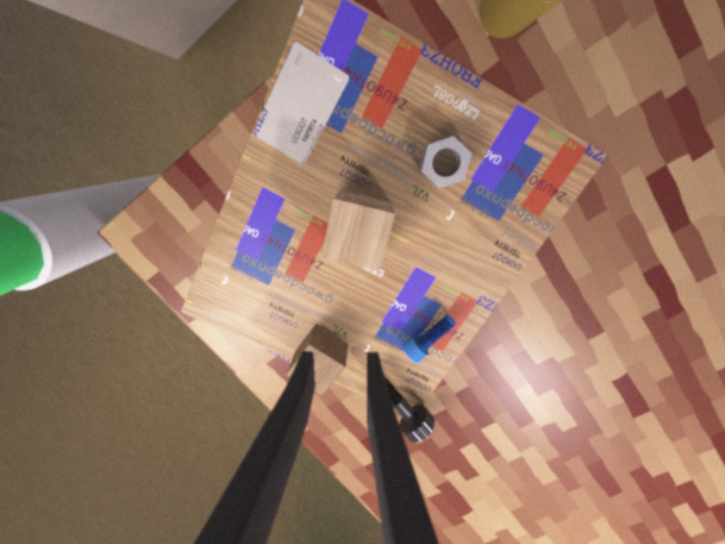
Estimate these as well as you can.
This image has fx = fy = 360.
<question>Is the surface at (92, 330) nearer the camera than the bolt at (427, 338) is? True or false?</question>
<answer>false</answer>
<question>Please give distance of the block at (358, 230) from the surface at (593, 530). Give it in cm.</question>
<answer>The distance separating the block at (358, 230) and the surface at (593, 530) is roughly 52.6cm.</answer>
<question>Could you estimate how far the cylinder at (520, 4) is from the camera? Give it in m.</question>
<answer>Relative to the camera, the cylinder at (520, 4) sits at a depth of 0.230m.</answer>
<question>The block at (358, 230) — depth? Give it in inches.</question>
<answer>Along the camera's viewing axis, the block at (358, 230) is 11.9in out.</answer>
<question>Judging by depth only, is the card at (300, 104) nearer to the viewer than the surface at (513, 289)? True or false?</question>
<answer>true</answer>
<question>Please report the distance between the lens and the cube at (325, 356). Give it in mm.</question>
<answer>From the lens, the cube at (325, 356) is about 358mm away.</answer>
